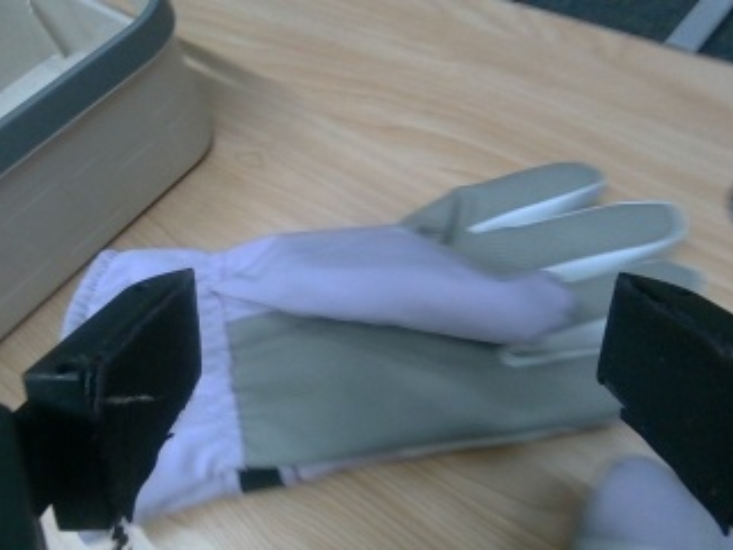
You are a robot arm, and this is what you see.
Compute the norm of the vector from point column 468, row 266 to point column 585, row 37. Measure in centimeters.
20.9 cm
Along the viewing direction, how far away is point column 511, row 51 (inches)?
11.9 in
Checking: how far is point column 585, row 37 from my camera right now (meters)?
0.301 m
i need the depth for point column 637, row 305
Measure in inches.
3.3 in
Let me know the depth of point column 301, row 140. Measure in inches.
11.1 in
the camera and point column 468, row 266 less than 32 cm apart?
yep
